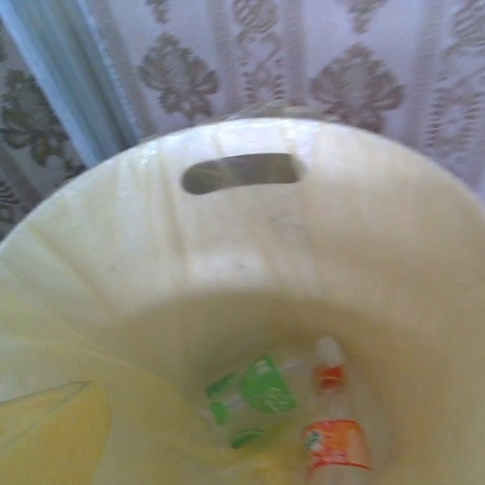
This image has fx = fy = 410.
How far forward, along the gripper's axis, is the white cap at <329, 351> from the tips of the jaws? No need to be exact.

Roughly 11 in

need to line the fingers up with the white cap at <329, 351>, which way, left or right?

Right

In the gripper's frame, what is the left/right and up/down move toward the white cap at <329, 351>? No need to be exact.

Right 1 in / down 8 in

